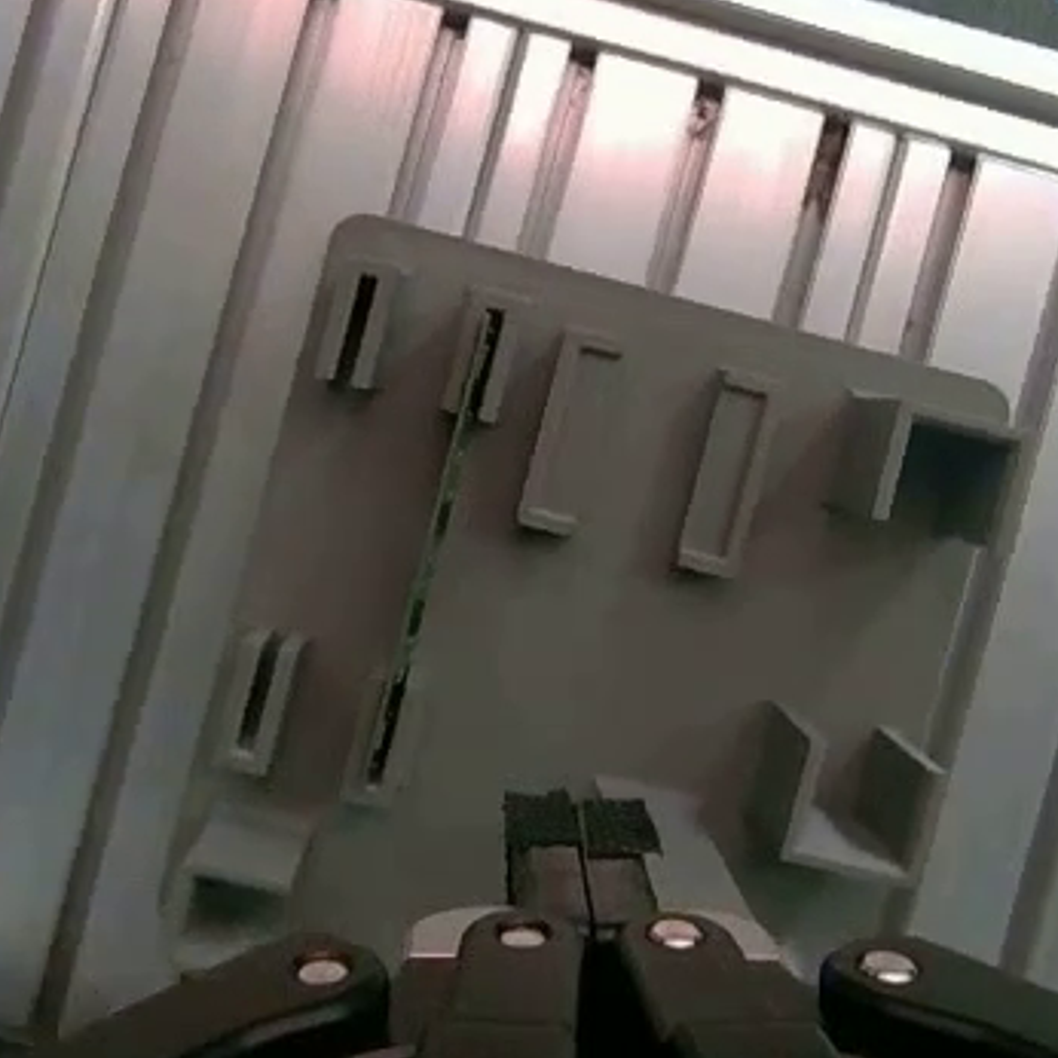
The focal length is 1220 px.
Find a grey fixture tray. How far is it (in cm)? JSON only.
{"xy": [713, 524], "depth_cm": 34.6}
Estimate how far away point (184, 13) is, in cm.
36.6
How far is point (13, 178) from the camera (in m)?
0.360
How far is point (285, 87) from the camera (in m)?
0.363
